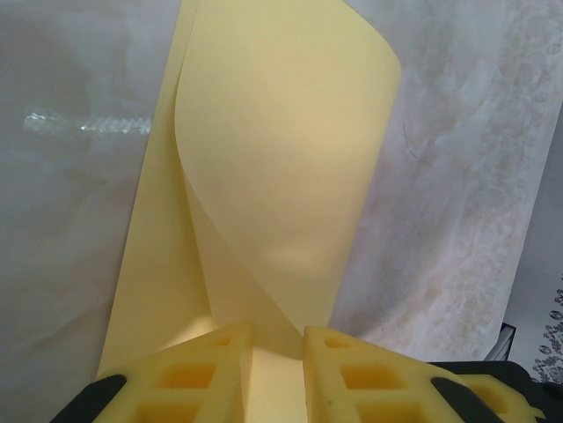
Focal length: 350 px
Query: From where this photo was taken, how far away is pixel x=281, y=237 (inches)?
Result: Pixel x=281, y=237 sits about 4.7 in away.
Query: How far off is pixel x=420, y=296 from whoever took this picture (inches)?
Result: Maybe 8.8 in.
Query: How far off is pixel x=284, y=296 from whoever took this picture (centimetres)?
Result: That's 12.8 cm.
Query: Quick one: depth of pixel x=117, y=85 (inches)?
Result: Looks like 2.9 in.
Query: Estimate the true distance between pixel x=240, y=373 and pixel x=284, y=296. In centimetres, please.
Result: Roughly 5.9 cm in a straight line.
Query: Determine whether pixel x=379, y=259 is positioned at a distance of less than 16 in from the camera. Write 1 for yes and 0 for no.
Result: 1
